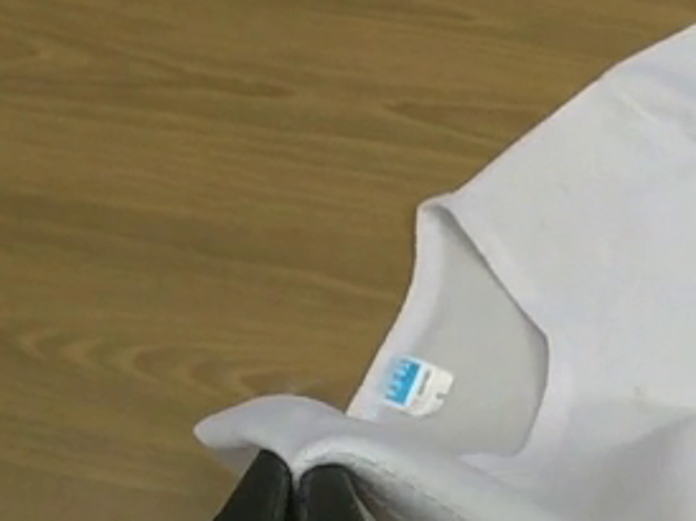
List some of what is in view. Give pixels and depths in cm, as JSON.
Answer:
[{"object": "collar", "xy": [405, 329], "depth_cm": 45.8}]

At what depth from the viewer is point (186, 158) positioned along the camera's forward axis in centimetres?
50.3

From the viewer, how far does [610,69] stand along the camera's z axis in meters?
0.548

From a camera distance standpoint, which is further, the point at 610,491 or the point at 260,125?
the point at 260,125

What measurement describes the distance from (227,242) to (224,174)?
4.0 cm

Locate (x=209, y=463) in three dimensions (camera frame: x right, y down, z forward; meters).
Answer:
(-0.060, 0.088, 0.423)

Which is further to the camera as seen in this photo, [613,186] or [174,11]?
[174,11]

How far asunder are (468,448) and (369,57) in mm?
227

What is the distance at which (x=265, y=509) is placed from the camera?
109 mm

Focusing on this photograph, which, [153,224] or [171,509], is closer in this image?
[171,509]

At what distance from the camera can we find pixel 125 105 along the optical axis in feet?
1.698

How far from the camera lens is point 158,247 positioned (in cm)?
47.6

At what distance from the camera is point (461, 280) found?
47.3cm

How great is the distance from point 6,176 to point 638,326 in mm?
313

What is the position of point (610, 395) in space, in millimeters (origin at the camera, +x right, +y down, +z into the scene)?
(118, 61, 444)

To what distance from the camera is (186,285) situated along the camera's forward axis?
46.6 centimetres

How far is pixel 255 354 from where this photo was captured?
0.451 metres

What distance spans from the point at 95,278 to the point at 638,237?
0.866 ft
